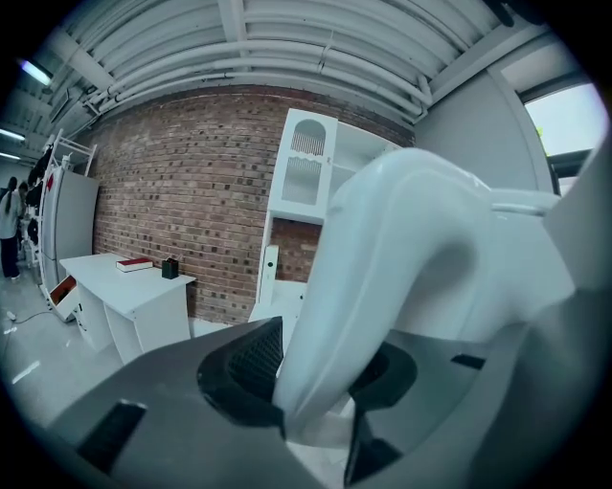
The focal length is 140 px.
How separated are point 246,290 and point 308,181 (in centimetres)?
90.0

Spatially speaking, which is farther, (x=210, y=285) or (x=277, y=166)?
(x=210, y=285)

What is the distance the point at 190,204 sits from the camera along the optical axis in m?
0.95

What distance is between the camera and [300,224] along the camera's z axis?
108.5 centimetres

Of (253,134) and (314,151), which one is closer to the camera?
(314,151)

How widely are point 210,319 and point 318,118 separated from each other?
1693mm

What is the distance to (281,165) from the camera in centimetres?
71.7

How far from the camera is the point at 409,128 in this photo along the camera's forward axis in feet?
4.00

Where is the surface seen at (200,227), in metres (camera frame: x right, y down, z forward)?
(-0.815, -0.134, 0.975)

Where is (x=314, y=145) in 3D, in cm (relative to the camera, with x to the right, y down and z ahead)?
(5.0, -56.9, 74.0)

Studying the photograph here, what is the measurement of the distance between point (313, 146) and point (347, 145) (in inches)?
15.70

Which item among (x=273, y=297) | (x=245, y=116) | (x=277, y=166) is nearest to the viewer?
(x=277, y=166)

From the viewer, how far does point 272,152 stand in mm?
1024

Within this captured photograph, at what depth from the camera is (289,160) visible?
0.73 meters

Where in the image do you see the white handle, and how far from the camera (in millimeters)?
(381, 287), 46 millimeters

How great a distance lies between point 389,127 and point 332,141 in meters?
1.06

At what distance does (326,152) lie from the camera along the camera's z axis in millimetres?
745

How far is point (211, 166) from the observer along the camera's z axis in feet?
3.14
